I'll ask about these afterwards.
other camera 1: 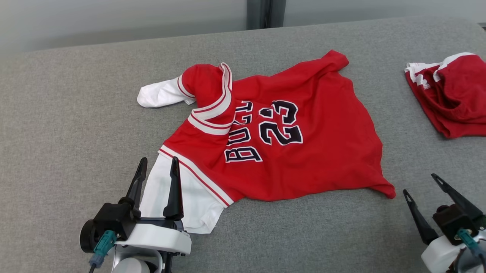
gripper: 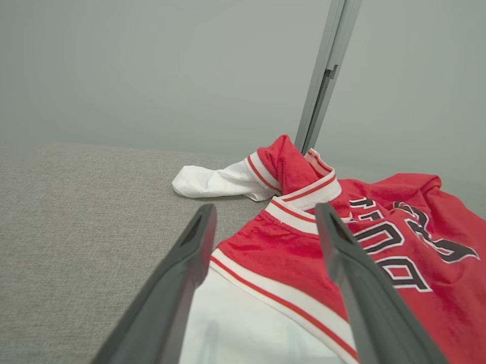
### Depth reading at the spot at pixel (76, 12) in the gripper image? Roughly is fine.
The depth is 50 centimeters.

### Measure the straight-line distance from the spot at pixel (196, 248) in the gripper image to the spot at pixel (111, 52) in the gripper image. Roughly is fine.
Roughly 61 centimeters in a straight line.

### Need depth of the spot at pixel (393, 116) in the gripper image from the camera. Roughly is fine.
About 68 centimeters from the camera.

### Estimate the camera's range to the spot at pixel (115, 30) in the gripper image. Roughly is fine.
Approximately 53 centimeters.

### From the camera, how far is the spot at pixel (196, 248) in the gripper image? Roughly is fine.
8 centimeters or so.

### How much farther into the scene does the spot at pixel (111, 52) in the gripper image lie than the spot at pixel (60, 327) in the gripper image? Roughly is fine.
39 centimeters, approximately.

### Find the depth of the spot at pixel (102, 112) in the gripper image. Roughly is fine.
That's 61 centimeters.

